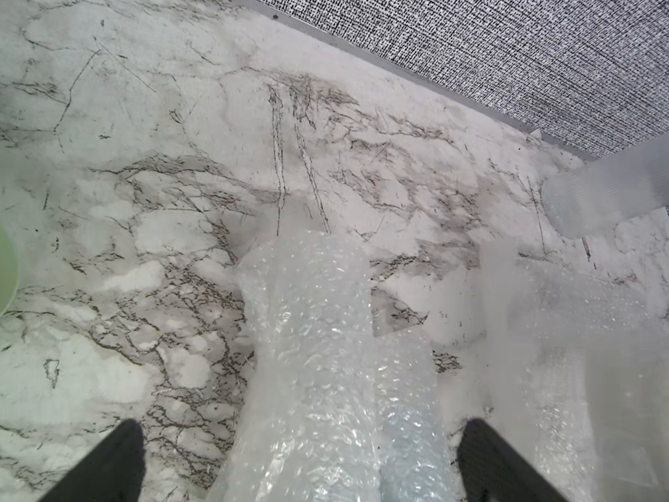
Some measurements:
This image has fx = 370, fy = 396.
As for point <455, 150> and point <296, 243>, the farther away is point <455, 150>.
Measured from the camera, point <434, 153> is 449 mm away.
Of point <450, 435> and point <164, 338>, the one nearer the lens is point <164, 338>.
